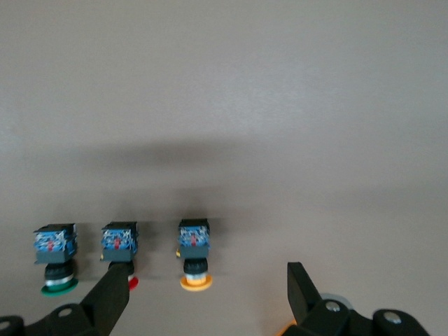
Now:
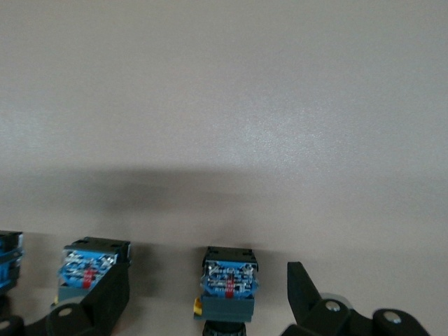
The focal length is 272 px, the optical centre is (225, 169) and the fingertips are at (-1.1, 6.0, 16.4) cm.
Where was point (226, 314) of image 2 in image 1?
[194, 254]
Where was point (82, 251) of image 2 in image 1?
[111, 230]
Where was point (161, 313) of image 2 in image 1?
[160, 259]
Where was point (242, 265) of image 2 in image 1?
[198, 227]
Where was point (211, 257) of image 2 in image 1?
[181, 225]
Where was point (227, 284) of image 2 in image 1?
[191, 239]
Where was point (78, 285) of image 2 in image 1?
[112, 248]
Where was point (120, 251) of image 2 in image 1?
[131, 228]
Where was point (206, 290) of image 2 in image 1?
[181, 243]
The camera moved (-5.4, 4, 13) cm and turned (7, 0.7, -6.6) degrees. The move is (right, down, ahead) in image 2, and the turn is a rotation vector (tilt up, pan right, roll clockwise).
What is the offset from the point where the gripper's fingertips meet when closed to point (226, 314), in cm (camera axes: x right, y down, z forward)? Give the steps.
Match in image 1: (194, 254)
Lens distortion: small
Corrected for the turn = (194, 254) rotated by (-7, -0.7, 6.6) degrees = (177, 288)
Disparity in x = 177 - 226 = -49 px
Pixels from centre = 177 - 225 = -48 px
Depth = (focal length * move right - pixels from centre * move ahead) / disparity = (272 * (-5.4) - (-48) * 13) / (-49) = (-1468.8 - (-624)) / (-49) = -844.8 / (-49) = 17.2 cm
Right of the camera ~ 0.1 cm
Down from the camera ~ 9.3 cm
From the fingertips = (right, down, depth) - fingertips = (0.1, 9.3, 17.2) - (-1.1, 6.0, 16.4) = (1.2, 3.3, 0.8) cm
Would closing now pinch that exact spot? no
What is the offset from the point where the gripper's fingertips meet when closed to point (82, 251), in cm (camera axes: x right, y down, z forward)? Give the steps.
Match in image 1: (111, 230)
Lens distortion: small
Corrected for the turn = (111, 230) rotated by (-7, -0.7, 6.6) degrees = (95, 252)
Disparity in x = 95 - 82 = 13 px
Pixels from centre = 95 - 225 = -130 px
Depth = (focal length * move right - pixels from centre * move ahead) / disparity = (272 * (-5.4) - (-130) * 13) / 13 = (-1468.8 - (-1690)) / 13 = 221.2 / 13 = 17.0 cm
Right of the camera ~ -9.1 cm
Down from the camera ~ 5.2 cm
From the fingertips = (right, down, depth) - fingertips = (-9.1, 5.2, 17.0) - (-1.1, 6.0, 16.4) = (-8.0, -0.8, 0.6) cm
Would closing now pinch that exact spot? no
